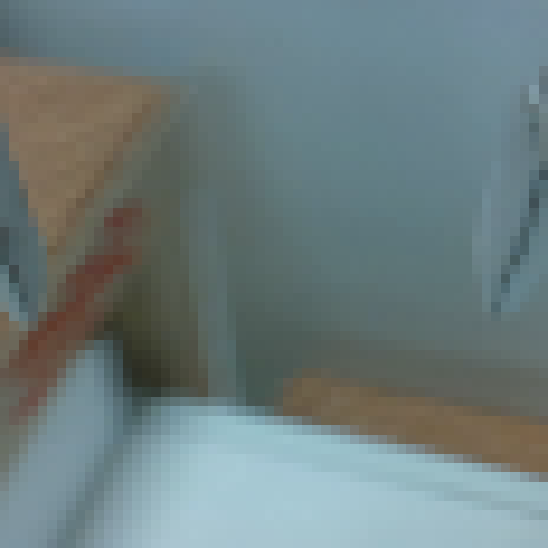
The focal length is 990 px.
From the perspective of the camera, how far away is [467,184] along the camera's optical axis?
40.2 centimetres

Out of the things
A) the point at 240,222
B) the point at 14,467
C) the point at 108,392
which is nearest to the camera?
the point at 14,467

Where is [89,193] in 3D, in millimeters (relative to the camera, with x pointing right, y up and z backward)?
(-59, 26, -321)

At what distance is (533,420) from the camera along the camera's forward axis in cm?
46.4

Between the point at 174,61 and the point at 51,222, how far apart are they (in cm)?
12.1

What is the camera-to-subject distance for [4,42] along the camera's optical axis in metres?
0.425

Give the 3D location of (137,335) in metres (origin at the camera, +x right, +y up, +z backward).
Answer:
(-0.054, -0.024, -0.396)

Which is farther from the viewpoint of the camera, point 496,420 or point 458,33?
point 496,420

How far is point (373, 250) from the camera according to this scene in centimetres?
44.0

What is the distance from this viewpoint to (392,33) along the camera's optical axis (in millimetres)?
365

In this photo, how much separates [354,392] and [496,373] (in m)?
0.068

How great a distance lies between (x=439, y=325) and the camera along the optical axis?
0.461 metres

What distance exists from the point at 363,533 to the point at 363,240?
0.141m

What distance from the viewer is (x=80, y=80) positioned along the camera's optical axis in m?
0.363

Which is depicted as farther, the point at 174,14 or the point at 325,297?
the point at 325,297

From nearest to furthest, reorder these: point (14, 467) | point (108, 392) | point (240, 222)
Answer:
point (14, 467), point (108, 392), point (240, 222)

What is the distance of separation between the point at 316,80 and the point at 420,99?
4.1 centimetres

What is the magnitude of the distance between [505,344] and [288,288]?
104 millimetres

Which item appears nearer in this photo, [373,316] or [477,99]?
[477,99]

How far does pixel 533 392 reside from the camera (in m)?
0.476

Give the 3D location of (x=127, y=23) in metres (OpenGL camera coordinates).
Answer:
(-0.059, 0.101, -0.401)

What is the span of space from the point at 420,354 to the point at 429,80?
0.153m

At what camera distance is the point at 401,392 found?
1.591 ft
